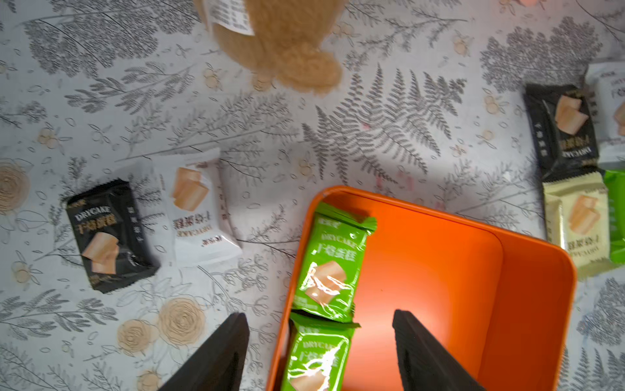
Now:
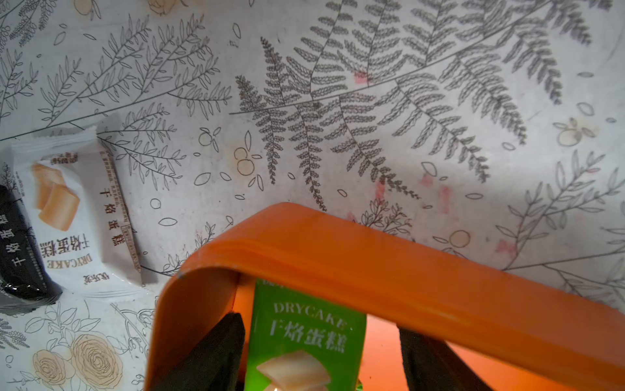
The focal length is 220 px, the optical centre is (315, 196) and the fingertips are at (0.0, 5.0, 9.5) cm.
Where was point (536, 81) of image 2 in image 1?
[440, 129]
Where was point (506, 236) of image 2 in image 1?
[439, 200]
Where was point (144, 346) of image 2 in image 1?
[225, 299]
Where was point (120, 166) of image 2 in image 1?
[223, 172]
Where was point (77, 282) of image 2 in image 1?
[195, 246]
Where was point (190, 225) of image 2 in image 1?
[269, 207]
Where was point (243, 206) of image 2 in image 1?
[303, 193]
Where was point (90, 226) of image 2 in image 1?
[212, 206]
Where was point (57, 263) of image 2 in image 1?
[183, 233]
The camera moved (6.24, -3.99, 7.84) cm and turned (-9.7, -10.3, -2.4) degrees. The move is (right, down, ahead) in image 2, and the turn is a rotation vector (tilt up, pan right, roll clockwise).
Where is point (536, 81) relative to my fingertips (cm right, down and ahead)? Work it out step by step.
Match in image 1: (440, 129)
Lens distortion: small, but non-square pixels can throw off triangulation
Depth: about 8.7 cm
Right of the camera: about 8.7 cm
Down from the camera: about -4.3 cm
Offset = (right, down, depth) - fingertips = (8.7, -4.3, 8.7) - (0.0, 5.0, 9.5) = (8.7, -9.3, -0.8) cm
Between the fingers? no
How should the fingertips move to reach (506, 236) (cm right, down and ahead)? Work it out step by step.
Match in image 1: (439, 200)
Lens distortion: small
Without the rotation = (439, 200) rotated by (9.7, 10.3, 2.4) degrees = (500, 167)
Shift in y = 167 - 236 = -69 px
Pixels from centre = 167 - 196 = -29 px
Depth = (focal length * move down - pixels from centre * move ahead) / shift = (220 * (-3.99) - (-29) * 7.84) / (-69) = (-877.8 - (-227.36)) / (-69) = -650.44 / (-69) = 9.4 cm
Right of the camera = (x - centre x) * depth / focal length = (506 - 315) * 9.4 / 220 = 8.2 cm
Down from the camera = (y - centre y) * depth / focal length = (236 - 196) * 9.4 / 220 = 1.7 cm
Offset = (right, down, depth) - fingertips = (8.2, 1.7, 9.4) - (0.0, 5.0, 9.5) = (8.2, -3.3, -0.1) cm
Between the fingers? no
